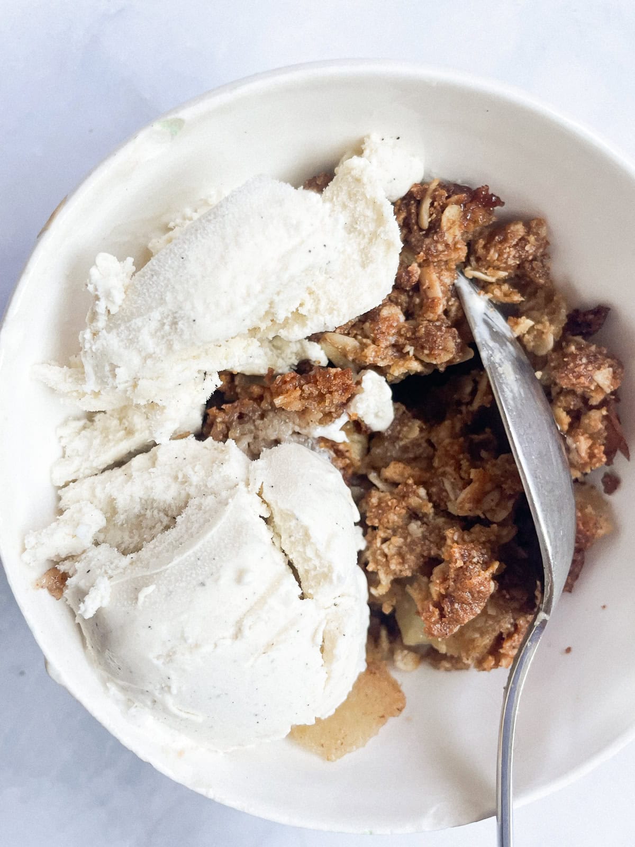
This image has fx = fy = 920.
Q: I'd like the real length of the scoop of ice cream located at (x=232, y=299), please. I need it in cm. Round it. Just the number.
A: 10
